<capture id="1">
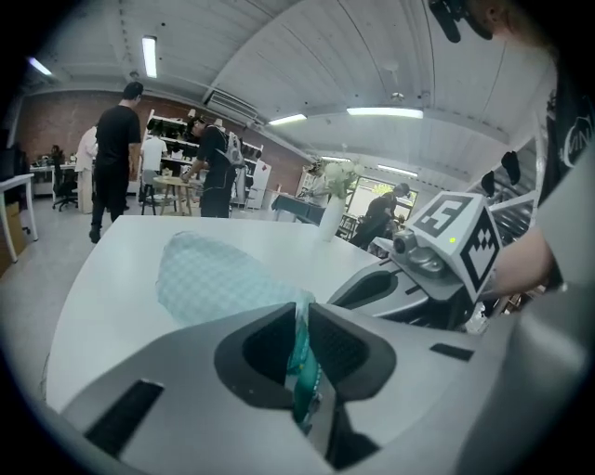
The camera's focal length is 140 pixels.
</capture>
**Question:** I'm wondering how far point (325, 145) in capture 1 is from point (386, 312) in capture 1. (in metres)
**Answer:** 5.43

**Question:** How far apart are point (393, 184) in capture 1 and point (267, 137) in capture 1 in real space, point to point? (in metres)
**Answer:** 4.96

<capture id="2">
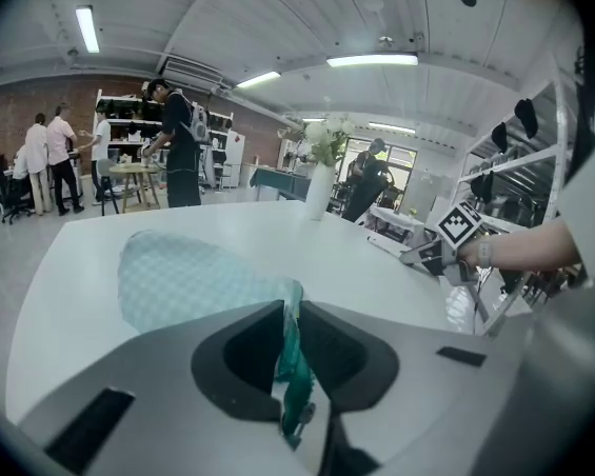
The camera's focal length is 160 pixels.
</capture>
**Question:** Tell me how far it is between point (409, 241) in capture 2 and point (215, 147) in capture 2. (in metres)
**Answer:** 4.40

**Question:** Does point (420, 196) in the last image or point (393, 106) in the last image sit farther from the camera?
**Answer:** point (420, 196) in the last image

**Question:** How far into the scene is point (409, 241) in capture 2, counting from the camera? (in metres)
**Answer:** 1.76

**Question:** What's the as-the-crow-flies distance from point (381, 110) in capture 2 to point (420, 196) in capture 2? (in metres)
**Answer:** 2.86

